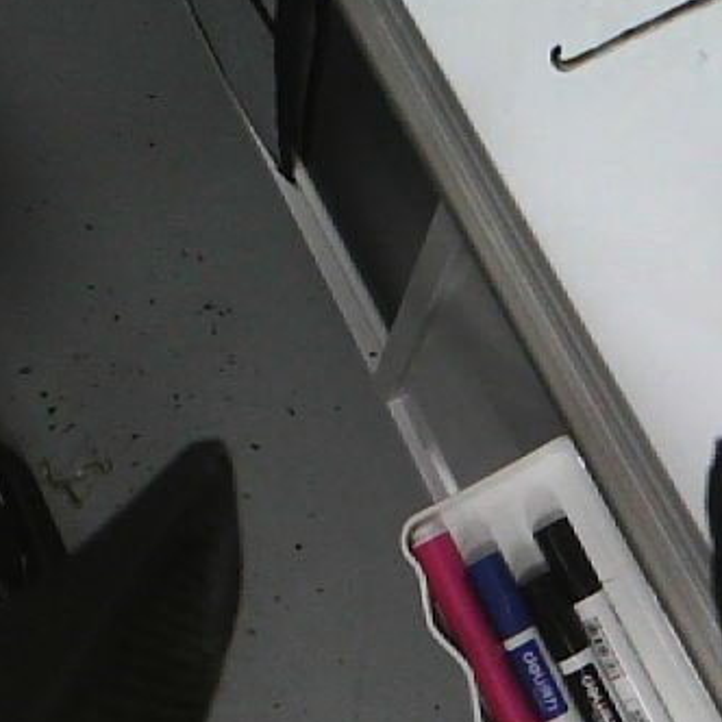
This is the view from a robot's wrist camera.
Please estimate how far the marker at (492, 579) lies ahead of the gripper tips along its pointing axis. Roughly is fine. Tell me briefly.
24 cm.
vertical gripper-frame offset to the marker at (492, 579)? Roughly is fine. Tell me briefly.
Looks like 20 cm down.
